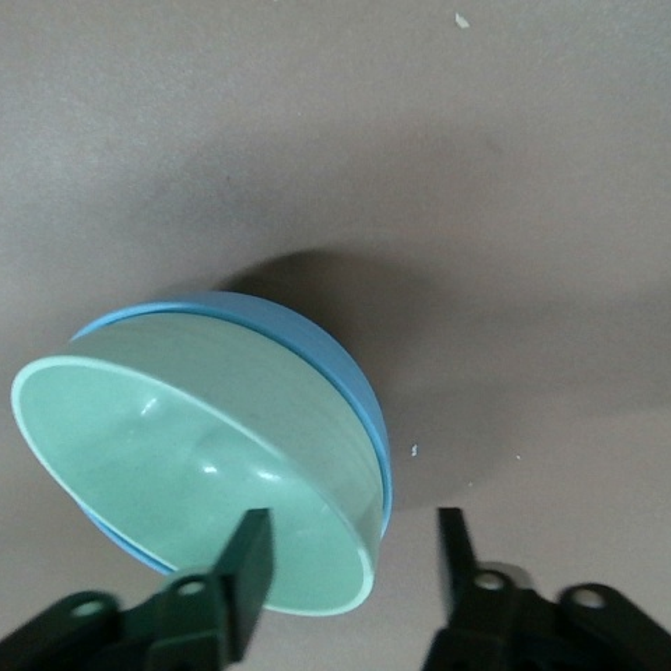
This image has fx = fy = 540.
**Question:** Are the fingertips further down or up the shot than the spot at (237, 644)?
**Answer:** In the shot, the fingertips appear further up.

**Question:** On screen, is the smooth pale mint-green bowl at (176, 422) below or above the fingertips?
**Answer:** In the shot, the smooth pale mint-green bowl at (176, 422) is above the fingertips.

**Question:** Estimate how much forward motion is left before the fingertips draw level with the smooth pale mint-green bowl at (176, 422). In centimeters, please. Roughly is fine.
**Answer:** Around 7 cm forward.

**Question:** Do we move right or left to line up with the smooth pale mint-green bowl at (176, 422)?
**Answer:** Going by the photo, left.

